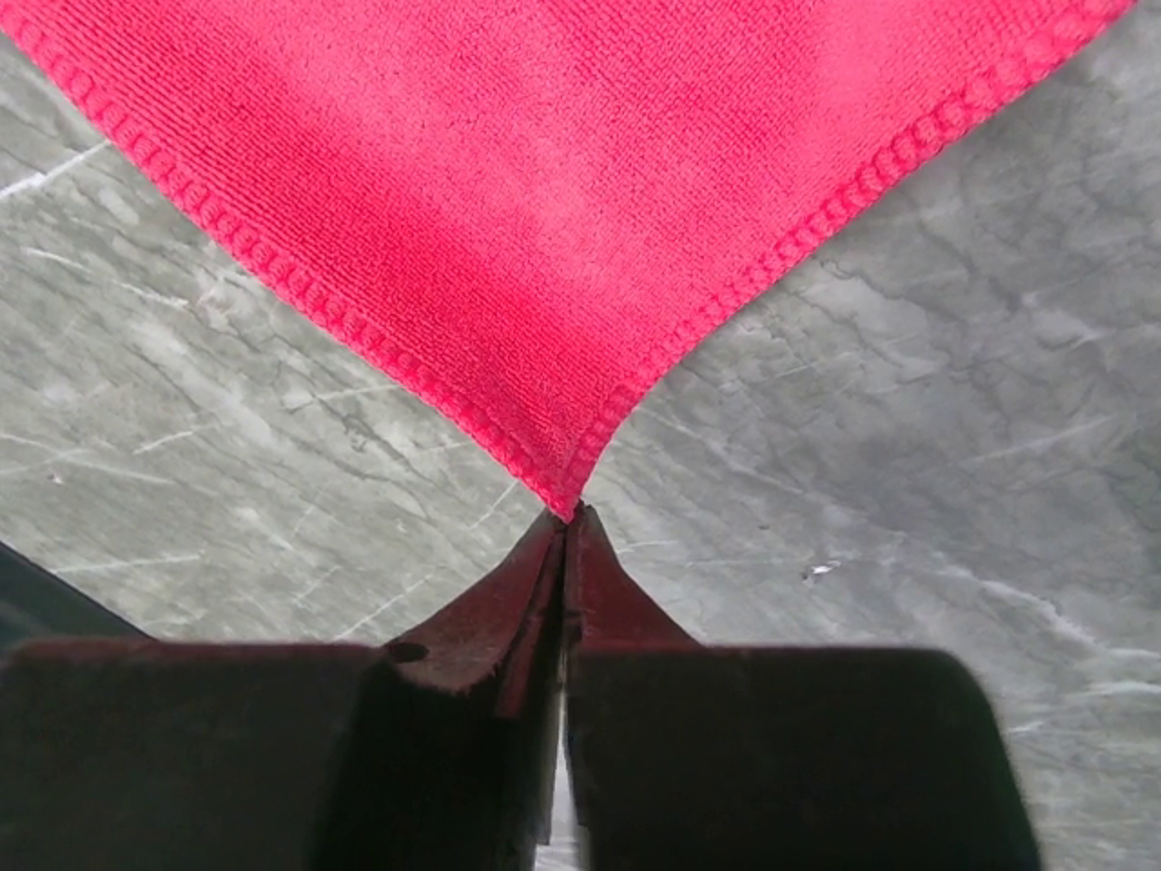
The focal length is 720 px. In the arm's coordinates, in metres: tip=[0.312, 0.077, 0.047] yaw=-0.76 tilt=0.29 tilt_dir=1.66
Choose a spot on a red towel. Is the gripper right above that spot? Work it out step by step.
Red towel: pixel (521, 200)
Where the gripper would land: (606, 418)
Offset right in the image ≈ -0.013 m
Offset up in the image ≈ 0.058 m
Image right, in the arm's axes = (cos(yaw), sin(yaw)) = (cos(-0.76), sin(-0.76)) = (0.725, -0.689)
Image up, in the arm's axes = (-sin(yaw), cos(yaw)) = (0.689, 0.725)
Move = offset right * image right + offset up * image up = -0.013 * (0.725, -0.689) + 0.058 * (0.689, 0.725) = (0.031, 0.051) m
Goal = tip + move = (0.312, 0.077) + (0.031, 0.051) = (0.343, 0.128) m
Distance to move = sqrt(0.031^2 + 0.051^2) = 0.060 m
Lined up (within 0.02 m)? 0.060 >= 0.02, so no
